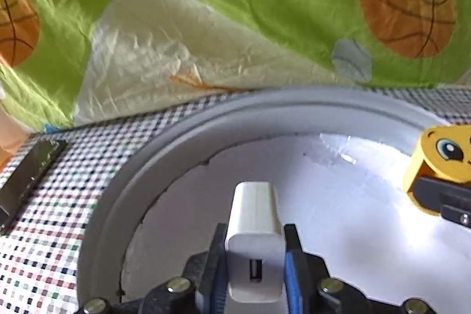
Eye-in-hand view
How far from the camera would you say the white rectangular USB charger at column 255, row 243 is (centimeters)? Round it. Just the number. 10
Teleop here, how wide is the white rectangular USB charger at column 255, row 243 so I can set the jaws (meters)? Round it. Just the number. 0.02
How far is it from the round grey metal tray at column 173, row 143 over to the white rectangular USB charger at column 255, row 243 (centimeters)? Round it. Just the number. 14
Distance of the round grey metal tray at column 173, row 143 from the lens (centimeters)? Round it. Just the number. 21
